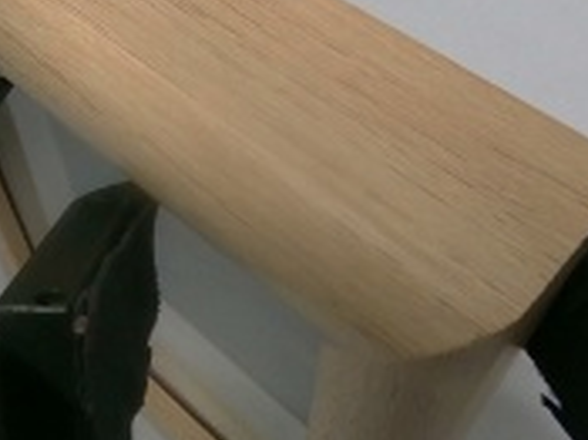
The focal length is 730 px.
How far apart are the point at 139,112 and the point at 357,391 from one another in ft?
0.117

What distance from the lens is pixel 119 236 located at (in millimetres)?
80

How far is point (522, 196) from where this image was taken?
0.232ft

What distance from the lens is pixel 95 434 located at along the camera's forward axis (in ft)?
0.233

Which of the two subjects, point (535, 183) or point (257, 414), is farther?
point (257, 414)

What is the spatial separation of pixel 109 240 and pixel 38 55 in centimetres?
2.2

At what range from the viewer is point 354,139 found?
2.85 inches

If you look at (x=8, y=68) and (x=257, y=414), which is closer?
(x=8, y=68)

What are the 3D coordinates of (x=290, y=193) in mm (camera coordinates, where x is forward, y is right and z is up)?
(69, 0, 3)

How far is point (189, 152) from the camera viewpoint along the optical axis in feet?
0.238

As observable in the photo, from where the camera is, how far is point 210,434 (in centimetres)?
14.8

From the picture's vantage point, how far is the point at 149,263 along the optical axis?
8.5cm

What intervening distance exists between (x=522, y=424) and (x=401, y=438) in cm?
11.7

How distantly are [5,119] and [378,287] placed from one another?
3.64 inches

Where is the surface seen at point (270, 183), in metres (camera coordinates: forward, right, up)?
(0.070, -0.002, 0.004)

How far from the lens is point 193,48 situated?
7.8 cm

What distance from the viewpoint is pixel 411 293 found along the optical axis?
2.55 inches

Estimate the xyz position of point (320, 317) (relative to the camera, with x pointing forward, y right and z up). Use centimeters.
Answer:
(6.8, 0.2, -0.9)

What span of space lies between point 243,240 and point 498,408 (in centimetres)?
13.4
